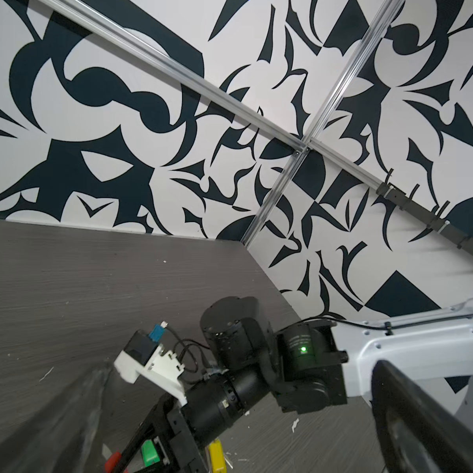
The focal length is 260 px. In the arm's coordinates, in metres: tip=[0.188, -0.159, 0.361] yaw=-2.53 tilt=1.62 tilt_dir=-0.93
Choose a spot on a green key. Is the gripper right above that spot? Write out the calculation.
Green key: at (150, 453)
Where the gripper would land: below the image
Gap right in the image ≈ 0.032 m
Gap up in the image ≈ 0.102 m
Image right, in the arm's axes = (cos(yaw), sin(yaw)) = (cos(-2.53), sin(-2.53)) = (-0.819, -0.574)
Image up, in the arm's axes = (-sin(yaw), cos(yaw)) = (0.574, -0.819)
Move = gap right × image right + gap up × image up = 0.032 × (-0.819, -0.574) + 0.102 × (0.574, -0.819) = (0.032, -0.102) m
New position = tip + move = (0.188, -0.159) + (0.032, -0.102) = (0.220, -0.261) m
Distance to move = √(0.032² + (-0.102)²) = 0.107 m
Lined up (within 0.02 m)? 0.107 ≥ 0.02, so no
